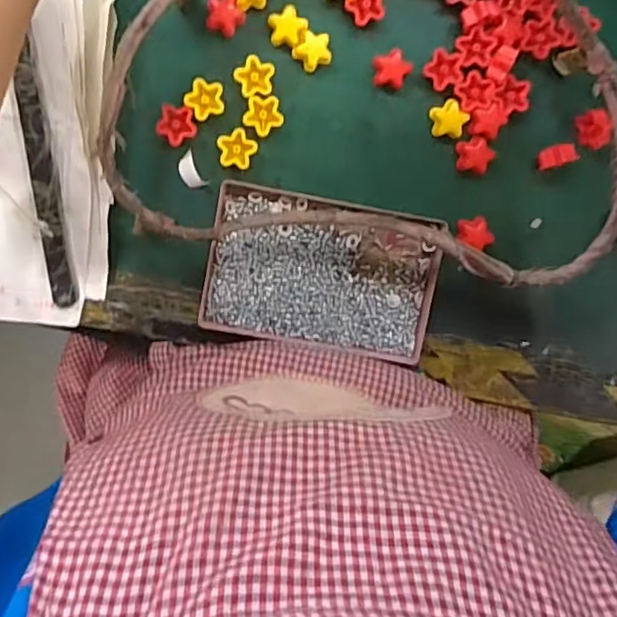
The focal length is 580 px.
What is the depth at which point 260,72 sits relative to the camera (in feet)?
1.223

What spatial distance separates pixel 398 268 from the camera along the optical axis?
0.424 m

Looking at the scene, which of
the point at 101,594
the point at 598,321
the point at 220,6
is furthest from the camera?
the point at 598,321

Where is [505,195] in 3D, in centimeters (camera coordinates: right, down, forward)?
(14.1, -8.4, 41.6)

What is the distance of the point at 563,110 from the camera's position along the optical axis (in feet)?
1.317

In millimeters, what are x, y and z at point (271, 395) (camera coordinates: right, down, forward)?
(-22, 47, 342)

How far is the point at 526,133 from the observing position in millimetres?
401

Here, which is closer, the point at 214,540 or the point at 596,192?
the point at 214,540

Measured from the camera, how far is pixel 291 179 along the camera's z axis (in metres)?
0.405

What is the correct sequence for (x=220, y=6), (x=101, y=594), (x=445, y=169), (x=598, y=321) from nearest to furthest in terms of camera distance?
(x=101, y=594) < (x=220, y=6) < (x=445, y=169) < (x=598, y=321)

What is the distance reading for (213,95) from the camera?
37.6 centimetres

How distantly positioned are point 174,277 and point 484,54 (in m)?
0.267

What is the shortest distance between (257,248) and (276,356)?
8.4 centimetres

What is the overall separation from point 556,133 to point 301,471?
12.09 inches

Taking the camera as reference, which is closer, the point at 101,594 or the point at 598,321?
the point at 101,594

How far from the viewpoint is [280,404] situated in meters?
0.335

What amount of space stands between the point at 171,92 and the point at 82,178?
8.5 cm

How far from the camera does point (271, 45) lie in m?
0.379

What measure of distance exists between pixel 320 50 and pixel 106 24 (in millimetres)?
140

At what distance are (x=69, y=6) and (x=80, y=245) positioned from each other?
6.22 inches

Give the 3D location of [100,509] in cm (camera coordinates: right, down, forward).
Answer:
(-8.1, 7.5, 23.4)

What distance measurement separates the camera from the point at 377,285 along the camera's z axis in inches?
16.72
